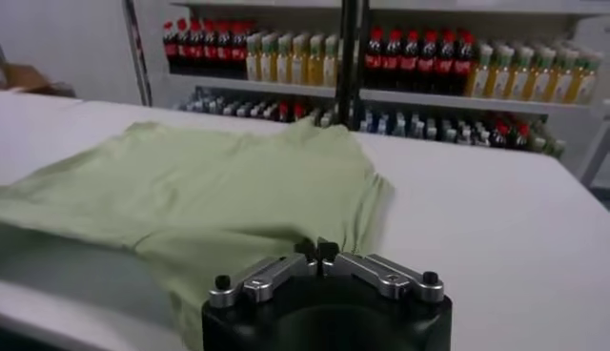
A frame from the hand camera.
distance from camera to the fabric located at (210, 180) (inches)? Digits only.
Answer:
20.7
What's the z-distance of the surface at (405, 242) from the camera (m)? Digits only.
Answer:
0.409
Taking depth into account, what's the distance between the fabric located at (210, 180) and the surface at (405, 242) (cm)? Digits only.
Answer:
32.2
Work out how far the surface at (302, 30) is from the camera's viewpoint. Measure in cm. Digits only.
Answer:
159.8
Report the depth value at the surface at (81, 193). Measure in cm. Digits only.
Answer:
48.3
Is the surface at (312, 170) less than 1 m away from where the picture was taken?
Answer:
yes
